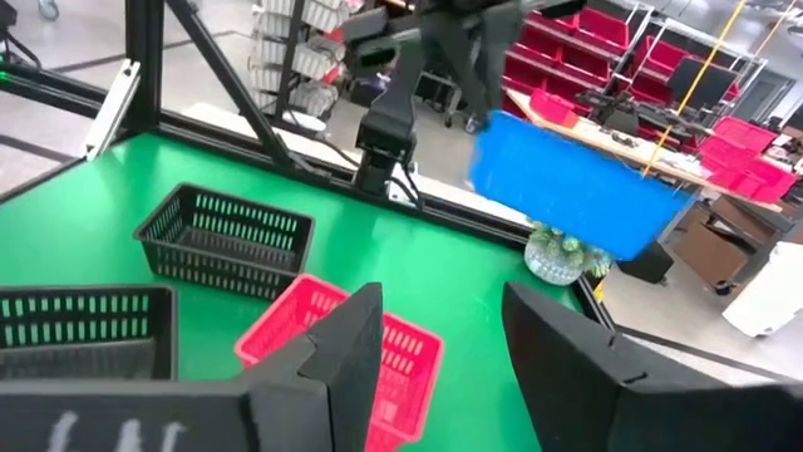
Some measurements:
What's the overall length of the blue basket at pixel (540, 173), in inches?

My estimate is 5.5 in.

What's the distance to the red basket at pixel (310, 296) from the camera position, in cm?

Looks like 39.0 cm.

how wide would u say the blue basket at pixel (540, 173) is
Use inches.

roughly 2.2 in

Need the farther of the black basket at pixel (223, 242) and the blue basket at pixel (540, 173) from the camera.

The black basket is deeper.

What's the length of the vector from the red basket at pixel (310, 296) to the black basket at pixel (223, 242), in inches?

Somewhere around 5.8 in.

